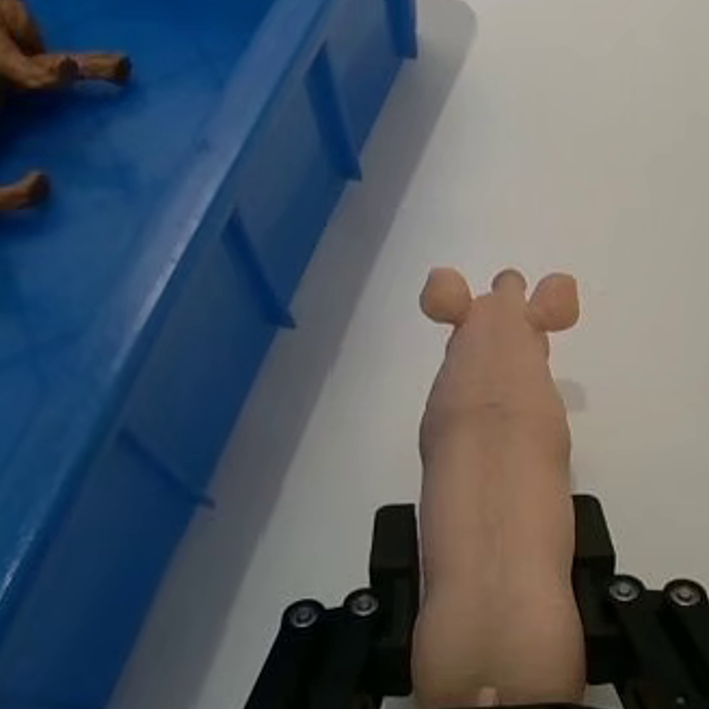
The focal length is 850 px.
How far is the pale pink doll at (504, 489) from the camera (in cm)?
15.2
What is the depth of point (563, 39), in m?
0.26
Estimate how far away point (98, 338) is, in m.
0.14
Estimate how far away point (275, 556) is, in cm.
18.9
